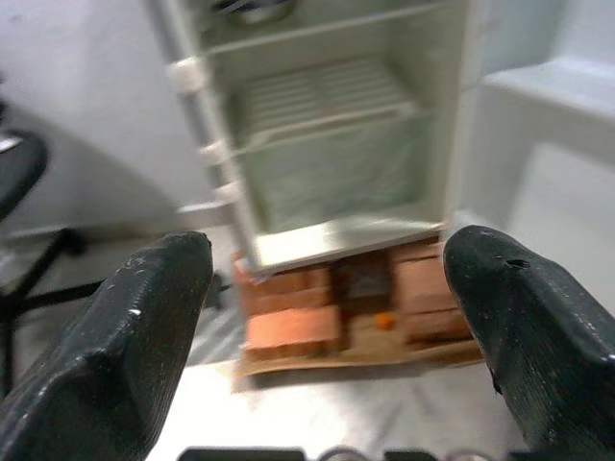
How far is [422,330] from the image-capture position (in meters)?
0.819

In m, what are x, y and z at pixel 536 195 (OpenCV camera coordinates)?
(0.317, -0.053, 0.544)

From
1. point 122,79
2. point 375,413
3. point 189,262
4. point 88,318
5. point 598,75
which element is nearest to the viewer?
point 88,318

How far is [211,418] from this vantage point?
817mm

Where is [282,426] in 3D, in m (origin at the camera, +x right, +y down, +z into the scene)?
(-0.055, 0.391, 0.788)

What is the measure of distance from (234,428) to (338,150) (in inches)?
23.58

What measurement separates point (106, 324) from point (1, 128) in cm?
101.6

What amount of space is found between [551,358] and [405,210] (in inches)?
31.56

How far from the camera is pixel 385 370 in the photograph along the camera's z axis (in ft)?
2.778

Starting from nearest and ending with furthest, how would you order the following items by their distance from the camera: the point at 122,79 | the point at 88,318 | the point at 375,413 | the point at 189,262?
the point at 88,318 → the point at 189,262 → the point at 375,413 → the point at 122,79

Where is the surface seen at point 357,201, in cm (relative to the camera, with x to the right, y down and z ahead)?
(10.2, -6.9, 84.4)

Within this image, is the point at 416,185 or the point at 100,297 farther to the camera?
the point at 416,185

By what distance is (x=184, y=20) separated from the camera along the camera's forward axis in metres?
0.500

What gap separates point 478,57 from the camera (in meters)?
0.443

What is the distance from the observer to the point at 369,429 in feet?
2.520

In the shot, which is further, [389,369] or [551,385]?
[389,369]

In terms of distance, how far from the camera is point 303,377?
85.5cm

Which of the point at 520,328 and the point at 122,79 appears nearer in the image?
the point at 520,328

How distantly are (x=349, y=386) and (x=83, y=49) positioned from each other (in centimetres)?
95.8

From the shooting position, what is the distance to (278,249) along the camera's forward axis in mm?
817

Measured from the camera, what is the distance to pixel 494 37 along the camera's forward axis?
0.431 metres

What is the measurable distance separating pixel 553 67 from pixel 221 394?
82.5cm

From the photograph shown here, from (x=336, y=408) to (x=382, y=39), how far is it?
31.33 inches
